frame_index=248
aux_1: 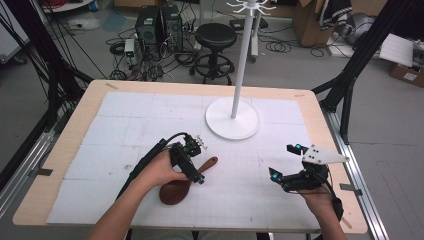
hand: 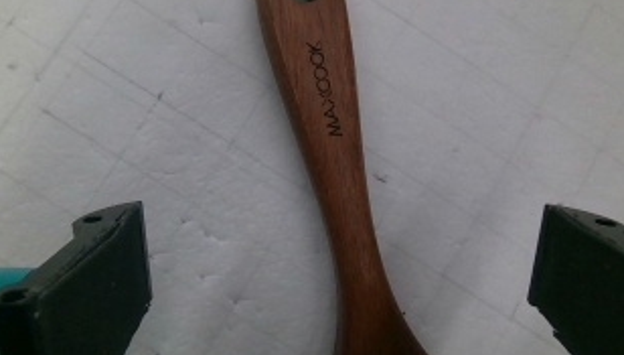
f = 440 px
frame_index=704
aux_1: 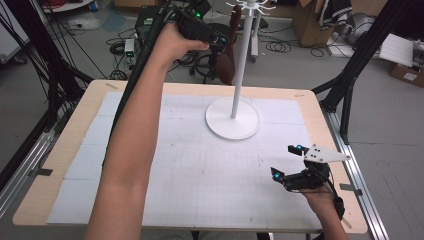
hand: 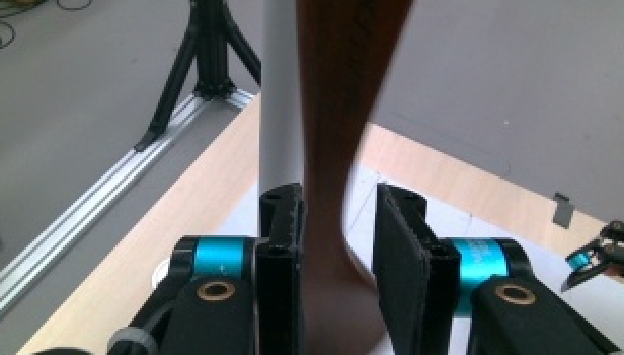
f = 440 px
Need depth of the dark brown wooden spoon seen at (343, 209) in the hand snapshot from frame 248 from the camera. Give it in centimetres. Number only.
10.0

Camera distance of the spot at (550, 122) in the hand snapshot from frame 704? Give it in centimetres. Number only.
170.0

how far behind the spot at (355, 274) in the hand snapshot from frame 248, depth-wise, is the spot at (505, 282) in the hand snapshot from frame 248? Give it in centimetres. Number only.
2.9

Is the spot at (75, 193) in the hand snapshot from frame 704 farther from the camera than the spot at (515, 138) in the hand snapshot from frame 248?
yes

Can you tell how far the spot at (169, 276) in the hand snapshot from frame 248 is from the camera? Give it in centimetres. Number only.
11.5

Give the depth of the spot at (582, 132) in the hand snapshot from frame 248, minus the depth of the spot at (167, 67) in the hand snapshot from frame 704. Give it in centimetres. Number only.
-145.9

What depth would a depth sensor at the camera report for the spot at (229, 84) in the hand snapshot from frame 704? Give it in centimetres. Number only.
153.7

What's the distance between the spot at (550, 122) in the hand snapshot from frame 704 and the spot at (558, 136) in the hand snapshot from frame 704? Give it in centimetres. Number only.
7.5

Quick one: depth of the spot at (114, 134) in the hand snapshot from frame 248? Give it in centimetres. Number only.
11.7

